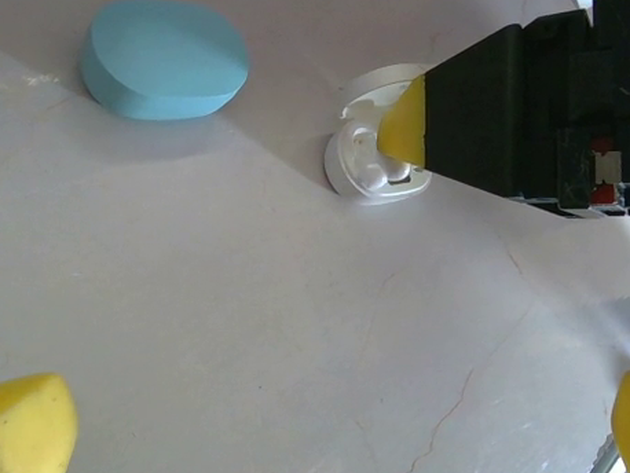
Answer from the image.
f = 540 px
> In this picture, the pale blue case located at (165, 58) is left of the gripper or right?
Left.
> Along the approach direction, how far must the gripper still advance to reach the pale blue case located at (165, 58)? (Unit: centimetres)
12 centimetres.
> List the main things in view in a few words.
Blue rounded case, open white earbud case, black gripper parts with yellow tips
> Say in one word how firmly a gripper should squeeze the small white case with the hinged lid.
Gently
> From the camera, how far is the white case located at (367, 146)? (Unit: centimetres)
24 centimetres.
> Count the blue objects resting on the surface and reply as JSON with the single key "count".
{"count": 1}
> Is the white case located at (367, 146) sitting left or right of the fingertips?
Right.
